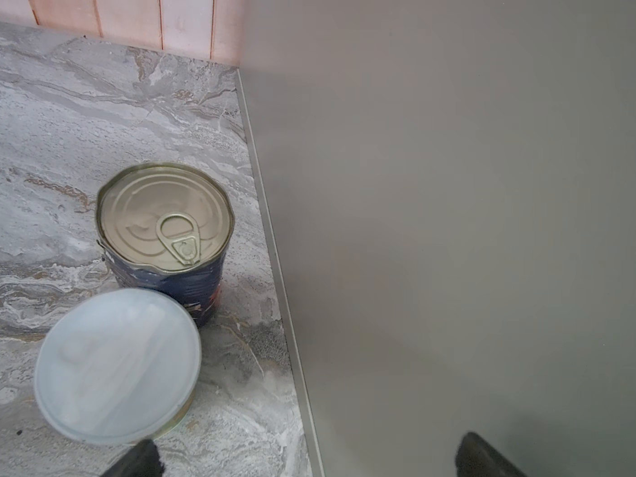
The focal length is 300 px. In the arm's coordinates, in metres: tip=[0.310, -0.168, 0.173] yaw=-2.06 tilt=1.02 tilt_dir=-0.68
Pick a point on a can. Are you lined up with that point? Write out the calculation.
Can: pixel (164, 210)
Spot straight below the gripper: (238, 464)
Offset right in the image ≈ -0.070 m
Offset up in the image ≈ 0.120 m
Image right, in the arm's axes = (cos(yaw), sin(yaw)) = (cos(-2.06), sin(-2.06)) = (-0.470, -0.883)
Image up, in the arm's axes = (-sin(yaw), cos(yaw)) = (0.883, -0.470)
Move = offset right · image right + offset up · image up = -0.070 · (-0.470, -0.883) + 0.120 · (0.883, -0.470) = (0.139, 0.005) m
Goal = tip + move = (0.310, -0.168) + (0.139, 0.005) = (0.449, -0.163) m
Distance to move = √(0.139² + 0.005²) = 0.139 m
Lined up (within 0.02 m)? 0.139 ≥ 0.02, so no
